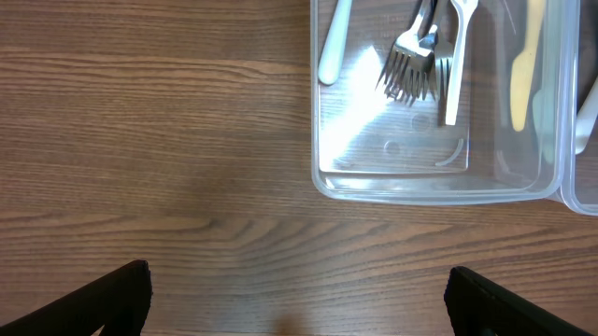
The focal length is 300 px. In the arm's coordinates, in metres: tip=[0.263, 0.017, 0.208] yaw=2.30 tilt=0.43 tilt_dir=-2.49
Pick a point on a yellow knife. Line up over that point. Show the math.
Yellow knife: pixel (521, 73)
Spot straight below the gripper: (291, 196)
Error right in the image ≈ 0.236 m
Error up in the image ≈ 0.129 m
Image right, in the arm's axes = (cos(yaw), sin(yaw)) = (cos(2.30), sin(2.30)) = (-0.666, 0.746)
Image up, in the arm's axes = (-sin(yaw), cos(yaw)) = (-0.746, -0.666)
Move = error right × image right + error up × image up = 0.236 × (-0.666, 0.746) + 0.129 × (-0.746, -0.666) = (-0.253, 0.090) m
New position = tip + move = (0.263, 0.017) + (-0.253, 0.090) = (0.010, 0.107) m
Distance to move = √((-0.253)² + 0.090²) = 0.269 m
Lined up to begin with (within 0.02 m)? 0.269 ≥ 0.02, so no
